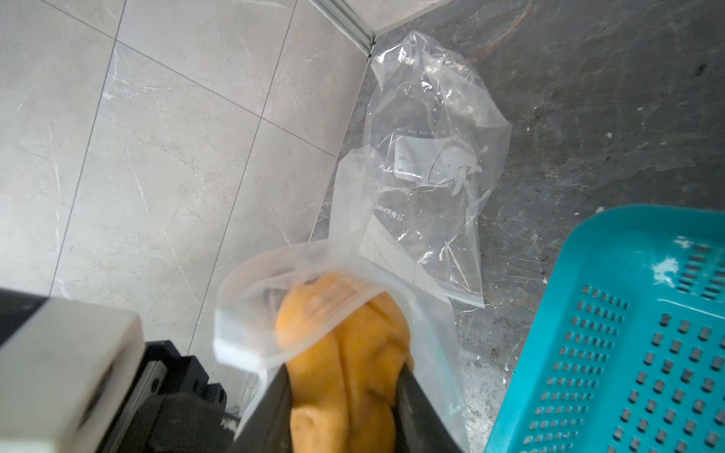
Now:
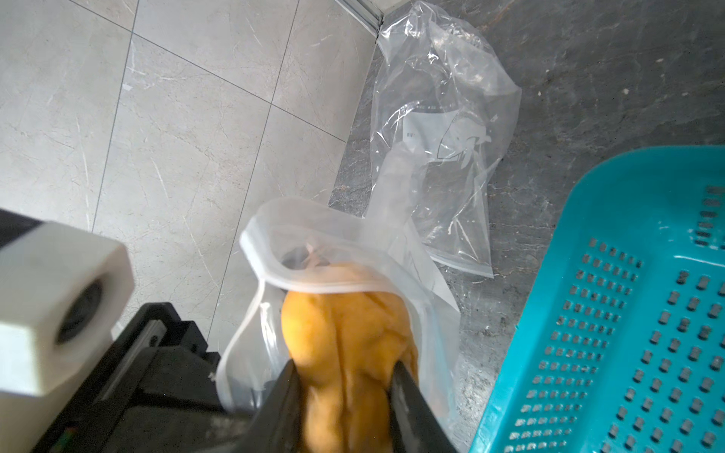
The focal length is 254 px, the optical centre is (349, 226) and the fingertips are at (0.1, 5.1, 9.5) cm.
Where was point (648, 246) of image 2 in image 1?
[634, 288]
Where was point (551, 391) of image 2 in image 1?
[545, 435]
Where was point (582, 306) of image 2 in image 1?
[576, 350]
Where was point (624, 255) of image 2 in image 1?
[613, 299]
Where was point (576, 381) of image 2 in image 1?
[568, 421]
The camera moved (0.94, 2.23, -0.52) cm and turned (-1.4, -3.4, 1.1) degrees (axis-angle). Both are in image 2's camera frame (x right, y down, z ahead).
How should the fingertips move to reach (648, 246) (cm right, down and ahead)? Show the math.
In image 1: (634, 288)
Lens distortion: small, but non-square pixels can throw off triangulation
Estimated depth ≈ 18.7 cm
Right of the camera ≈ 22.1 cm
Down from the camera ≈ 1.3 cm
Offset = (right, down, depth) - fingertips = (22.1, 1.3, 18.7) - (0.1, 5.1, 9.5) = (22.0, -3.8, 9.2) cm
Between the fingers? no
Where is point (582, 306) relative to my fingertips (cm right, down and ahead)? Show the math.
In image 1: (576, 350)
Lens distortion: small, but non-square pixels can throw off triangulation
Estimated depth ≈ 17.8 cm
Right of the camera ≈ 16.4 cm
Down from the camera ≈ 5.2 cm
Offset = (right, down, depth) - fingertips = (16.4, 5.2, 17.8) - (0.1, 5.1, 9.5) = (16.3, 0.1, 8.3) cm
Between the fingers? no
